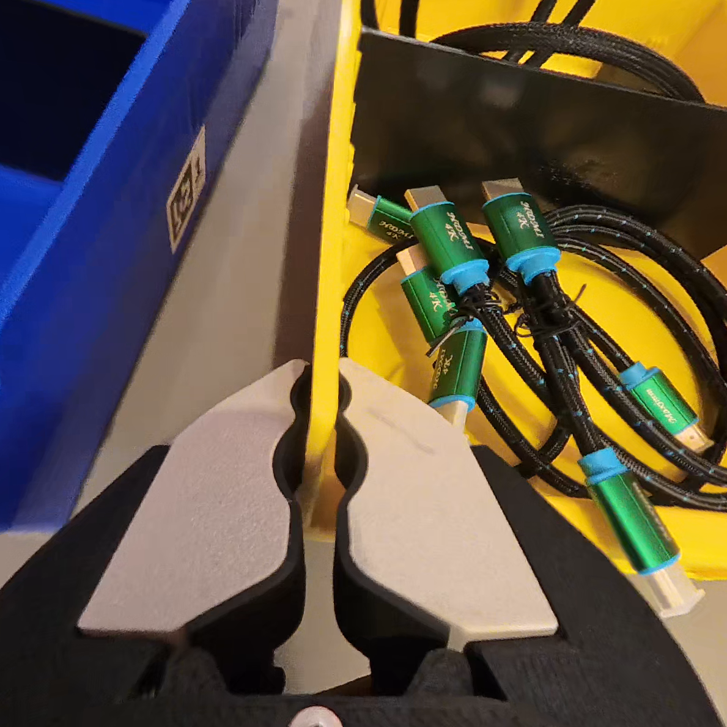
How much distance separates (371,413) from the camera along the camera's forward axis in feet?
0.343

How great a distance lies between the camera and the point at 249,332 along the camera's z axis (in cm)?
20.2

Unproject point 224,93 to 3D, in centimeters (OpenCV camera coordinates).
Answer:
(-5.5, -10.3, 19.4)

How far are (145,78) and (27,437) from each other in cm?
8.4

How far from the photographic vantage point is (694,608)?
19.5 centimetres

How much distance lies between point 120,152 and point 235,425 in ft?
0.219

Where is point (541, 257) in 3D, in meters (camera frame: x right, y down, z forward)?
(0.060, -0.035, 0.178)

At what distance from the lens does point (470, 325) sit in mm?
170

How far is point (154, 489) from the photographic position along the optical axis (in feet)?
0.267

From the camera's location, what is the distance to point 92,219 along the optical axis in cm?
10.4

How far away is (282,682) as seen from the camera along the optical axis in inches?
5.95

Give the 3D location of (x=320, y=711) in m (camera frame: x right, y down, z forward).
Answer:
(-0.005, 0.037, 0.049)

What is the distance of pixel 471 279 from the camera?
17.3 cm

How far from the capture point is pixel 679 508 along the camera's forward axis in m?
0.158

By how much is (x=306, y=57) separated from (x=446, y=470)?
0.266m
